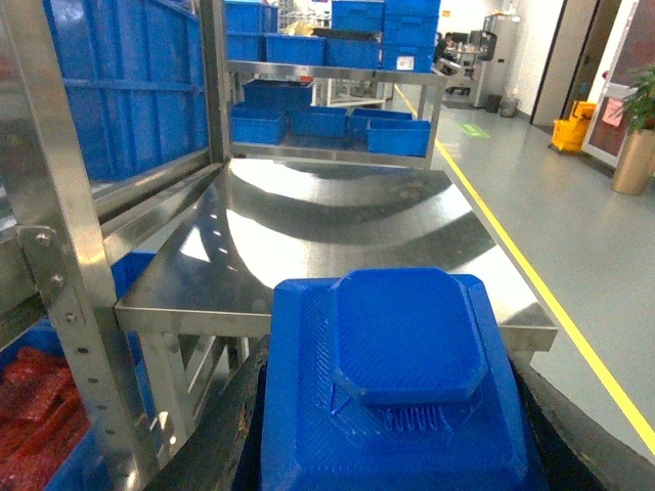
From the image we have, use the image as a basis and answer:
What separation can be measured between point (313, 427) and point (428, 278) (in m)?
0.04

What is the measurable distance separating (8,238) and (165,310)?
0.17 m

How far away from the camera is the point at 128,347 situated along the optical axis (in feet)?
1.76

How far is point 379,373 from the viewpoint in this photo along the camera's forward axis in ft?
0.21

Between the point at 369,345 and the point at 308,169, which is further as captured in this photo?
the point at 308,169

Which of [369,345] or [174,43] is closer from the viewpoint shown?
[369,345]

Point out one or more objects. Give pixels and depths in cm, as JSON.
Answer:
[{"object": "small steel table", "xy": [337, 215], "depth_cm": 78.4}]

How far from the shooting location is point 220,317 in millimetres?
500

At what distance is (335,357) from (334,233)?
0.65 meters

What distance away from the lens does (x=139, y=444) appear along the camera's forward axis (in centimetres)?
59.1

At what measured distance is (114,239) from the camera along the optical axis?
507 mm

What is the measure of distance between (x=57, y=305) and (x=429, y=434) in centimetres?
49.4

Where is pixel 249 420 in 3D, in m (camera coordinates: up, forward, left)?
(-0.028, 0.069, 0.015)

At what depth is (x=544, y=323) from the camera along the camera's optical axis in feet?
1.68

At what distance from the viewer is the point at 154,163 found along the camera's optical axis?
82.6cm

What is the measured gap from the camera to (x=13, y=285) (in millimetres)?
403

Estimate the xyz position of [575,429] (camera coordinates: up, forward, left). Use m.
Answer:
(-0.029, 0.069, -0.040)

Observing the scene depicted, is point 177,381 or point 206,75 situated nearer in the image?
point 177,381
